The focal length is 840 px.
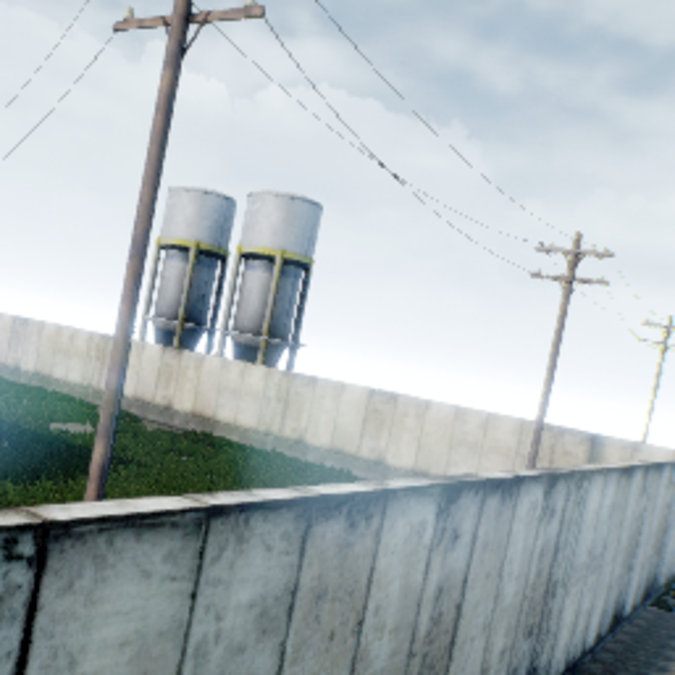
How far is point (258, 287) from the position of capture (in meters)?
45.1

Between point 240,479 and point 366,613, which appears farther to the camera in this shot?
point 240,479

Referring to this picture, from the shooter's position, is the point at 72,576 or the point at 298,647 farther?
the point at 298,647

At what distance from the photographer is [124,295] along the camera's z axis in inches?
399

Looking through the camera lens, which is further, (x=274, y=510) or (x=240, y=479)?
(x=240, y=479)

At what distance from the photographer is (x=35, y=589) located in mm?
3426

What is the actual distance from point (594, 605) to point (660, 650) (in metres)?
4.24

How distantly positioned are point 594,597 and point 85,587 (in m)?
13.3

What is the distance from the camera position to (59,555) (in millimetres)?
3526

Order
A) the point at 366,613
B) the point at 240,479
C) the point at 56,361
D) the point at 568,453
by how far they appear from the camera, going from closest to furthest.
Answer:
1. the point at 366,613
2. the point at 240,479
3. the point at 568,453
4. the point at 56,361

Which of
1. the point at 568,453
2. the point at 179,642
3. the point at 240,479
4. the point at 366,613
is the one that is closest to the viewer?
the point at 179,642

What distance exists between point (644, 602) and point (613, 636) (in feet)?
12.1

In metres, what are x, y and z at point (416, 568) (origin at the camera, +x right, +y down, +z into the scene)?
(0.63, 2.05, 7.49)

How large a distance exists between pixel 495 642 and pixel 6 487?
1231cm

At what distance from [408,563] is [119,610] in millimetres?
3772

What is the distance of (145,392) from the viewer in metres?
40.0

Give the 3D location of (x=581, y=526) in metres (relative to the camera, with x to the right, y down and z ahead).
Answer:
(3.51, 2.89, 13.33)

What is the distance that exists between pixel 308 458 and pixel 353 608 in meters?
29.4

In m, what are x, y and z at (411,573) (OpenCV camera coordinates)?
(0.58, 2.07, 7.40)

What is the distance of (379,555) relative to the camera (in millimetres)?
6723

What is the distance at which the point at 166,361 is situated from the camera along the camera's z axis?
130 ft

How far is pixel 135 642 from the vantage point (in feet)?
13.5

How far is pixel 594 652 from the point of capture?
16.4 metres
